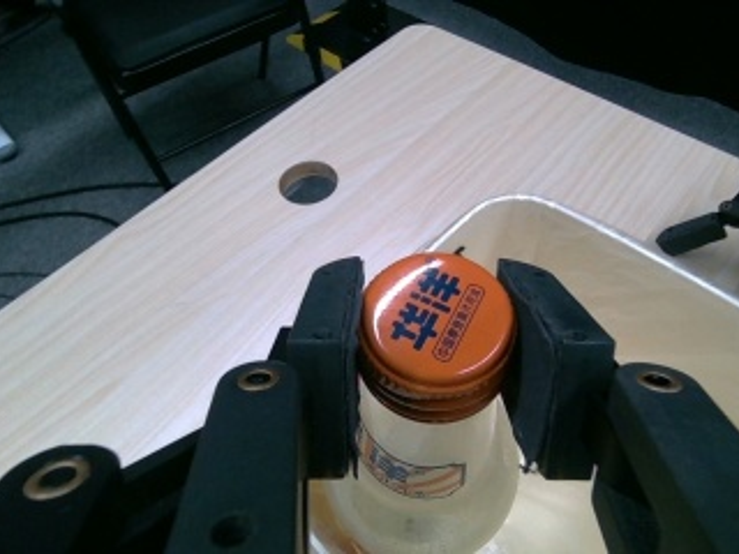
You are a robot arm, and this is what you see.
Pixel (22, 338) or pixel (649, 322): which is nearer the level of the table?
pixel (22, 338)
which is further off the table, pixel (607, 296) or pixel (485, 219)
pixel (485, 219)
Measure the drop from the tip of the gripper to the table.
20.6 cm
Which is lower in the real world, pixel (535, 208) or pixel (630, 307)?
pixel (630, 307)
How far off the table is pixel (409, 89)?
0.0 cm
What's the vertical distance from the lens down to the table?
30.6 cm
